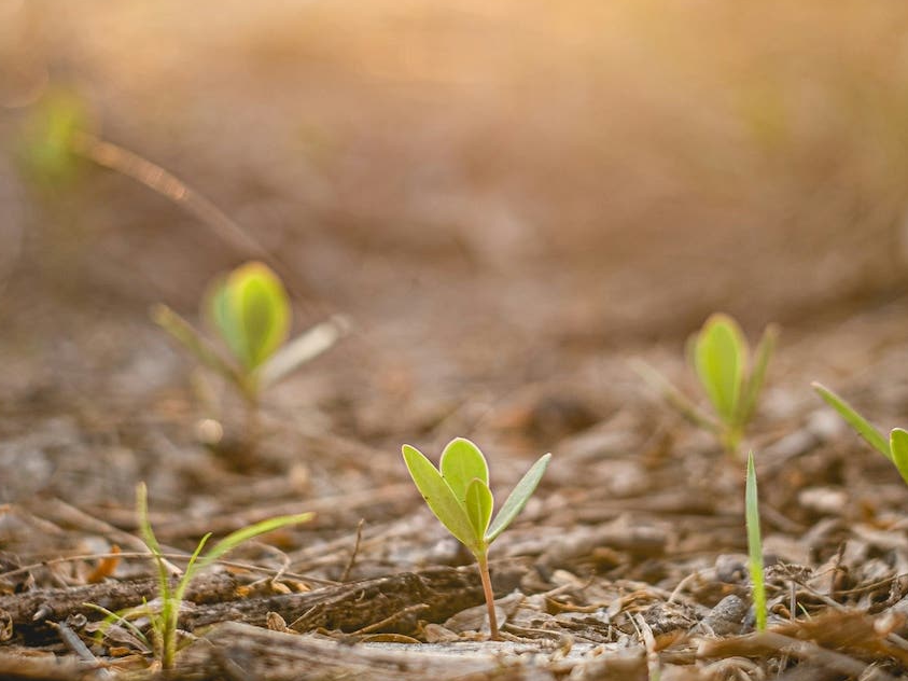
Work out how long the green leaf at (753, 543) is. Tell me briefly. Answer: I'd put the green leaf at (753, 543) at 0.027 m.
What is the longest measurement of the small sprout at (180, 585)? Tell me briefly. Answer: It comes to about 0.036 m.
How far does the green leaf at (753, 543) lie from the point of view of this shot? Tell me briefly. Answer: Approximately 0.184 m.
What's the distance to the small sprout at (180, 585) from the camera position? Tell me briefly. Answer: Close to 0.195 m.
